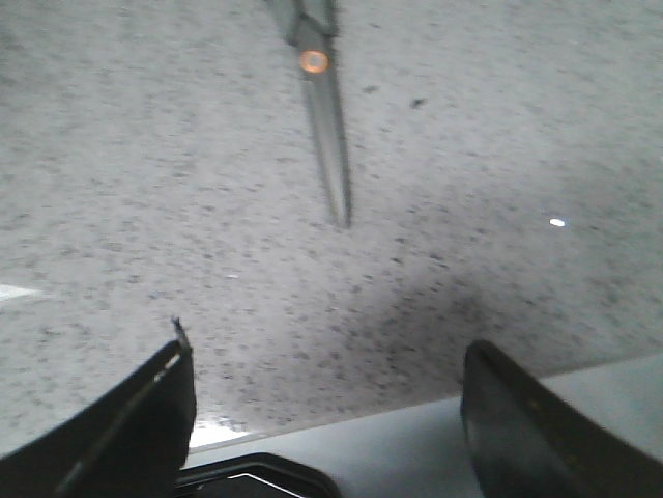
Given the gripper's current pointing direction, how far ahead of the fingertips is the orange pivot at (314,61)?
16.0cm
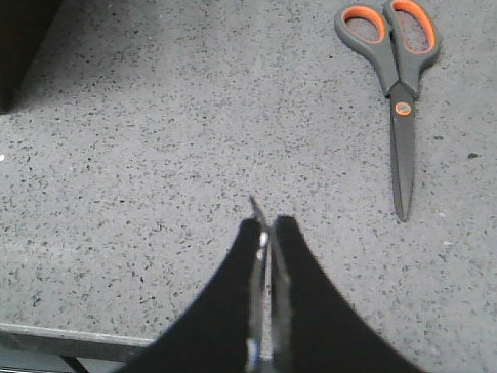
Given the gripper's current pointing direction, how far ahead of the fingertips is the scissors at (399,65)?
25.5cm
